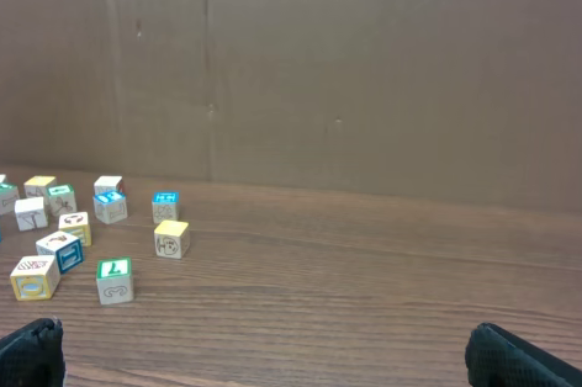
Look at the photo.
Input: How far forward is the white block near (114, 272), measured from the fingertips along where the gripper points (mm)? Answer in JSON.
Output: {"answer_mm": 233}
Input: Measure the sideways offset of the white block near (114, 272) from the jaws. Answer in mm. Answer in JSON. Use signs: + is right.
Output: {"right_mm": -152}
